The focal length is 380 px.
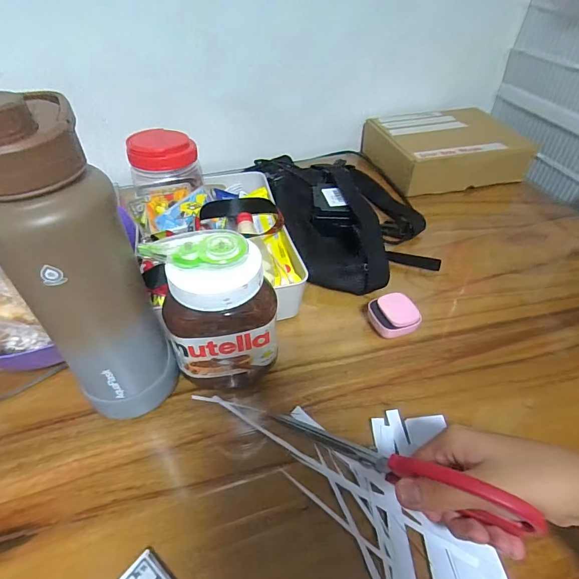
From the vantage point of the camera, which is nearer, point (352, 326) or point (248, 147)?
point (352, 326)

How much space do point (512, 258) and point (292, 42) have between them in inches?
20.53

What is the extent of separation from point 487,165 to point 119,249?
2.346 feet

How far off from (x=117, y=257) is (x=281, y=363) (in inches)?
9.20

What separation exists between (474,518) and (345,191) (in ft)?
1.488

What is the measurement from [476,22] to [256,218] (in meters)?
0.619

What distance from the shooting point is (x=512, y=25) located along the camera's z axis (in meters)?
0.780

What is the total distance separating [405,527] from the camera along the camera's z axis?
330 mm

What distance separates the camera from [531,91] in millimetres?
802

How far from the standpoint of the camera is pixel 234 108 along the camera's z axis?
0.695 meters

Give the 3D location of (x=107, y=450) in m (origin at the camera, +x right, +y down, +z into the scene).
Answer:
(-0.179, 0.159, 0.379)

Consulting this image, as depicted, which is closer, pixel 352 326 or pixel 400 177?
pixel 352 326

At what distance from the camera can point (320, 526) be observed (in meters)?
0.332

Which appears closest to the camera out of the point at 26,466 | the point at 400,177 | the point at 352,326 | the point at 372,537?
the point at 372,537

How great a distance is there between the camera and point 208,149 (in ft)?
2.330

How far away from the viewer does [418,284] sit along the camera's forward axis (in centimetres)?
55.9

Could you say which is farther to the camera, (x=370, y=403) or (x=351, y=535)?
(x=370, y=403)

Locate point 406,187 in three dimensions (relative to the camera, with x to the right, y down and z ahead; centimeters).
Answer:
(21.3, -18.6, 70.1)

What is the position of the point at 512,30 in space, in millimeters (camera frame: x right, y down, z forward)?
(456, -530, 787)

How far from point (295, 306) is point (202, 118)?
1.405ft

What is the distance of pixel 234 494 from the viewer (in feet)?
1.135

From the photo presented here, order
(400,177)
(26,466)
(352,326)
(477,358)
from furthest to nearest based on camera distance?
(400,177)
(352,326)
(477,358)
(26,466)

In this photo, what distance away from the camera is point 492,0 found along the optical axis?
727 millimetres
